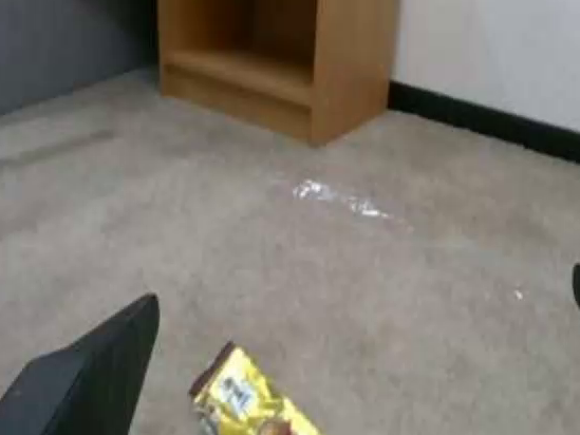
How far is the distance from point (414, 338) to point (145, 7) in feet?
3.220

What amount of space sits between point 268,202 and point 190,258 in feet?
0.555

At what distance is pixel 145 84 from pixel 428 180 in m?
0.655

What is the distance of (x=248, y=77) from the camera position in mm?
1016

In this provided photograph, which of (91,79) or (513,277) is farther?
(91,79)

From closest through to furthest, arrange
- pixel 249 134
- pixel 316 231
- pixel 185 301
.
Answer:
pixel 185 301, pixel 316 231, pixel 249 134

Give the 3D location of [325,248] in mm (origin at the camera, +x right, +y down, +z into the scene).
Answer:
(46, 30, 663)

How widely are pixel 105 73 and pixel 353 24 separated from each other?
55.9 centimetres

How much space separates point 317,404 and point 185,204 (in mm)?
359

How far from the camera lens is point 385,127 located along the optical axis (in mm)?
1078

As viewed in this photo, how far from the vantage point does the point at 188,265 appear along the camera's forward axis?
61.1 centimetres

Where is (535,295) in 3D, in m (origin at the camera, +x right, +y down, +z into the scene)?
(0.295, 0.070, 0.607)

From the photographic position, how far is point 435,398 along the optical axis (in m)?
0.459

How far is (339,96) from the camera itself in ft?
3.229

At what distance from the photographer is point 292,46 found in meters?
1.272

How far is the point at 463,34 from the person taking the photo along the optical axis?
106.7cm

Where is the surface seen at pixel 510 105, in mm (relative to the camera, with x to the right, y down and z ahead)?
(452, -173, 1042)

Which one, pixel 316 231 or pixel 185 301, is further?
pixel 316 231

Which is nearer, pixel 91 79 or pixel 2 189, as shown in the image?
pixel 2 189

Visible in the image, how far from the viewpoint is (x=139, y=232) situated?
66.2cm

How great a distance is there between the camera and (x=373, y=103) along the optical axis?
3.652 feet

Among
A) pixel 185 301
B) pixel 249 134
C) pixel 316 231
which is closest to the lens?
pixel 185 301

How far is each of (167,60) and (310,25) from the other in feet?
1.105
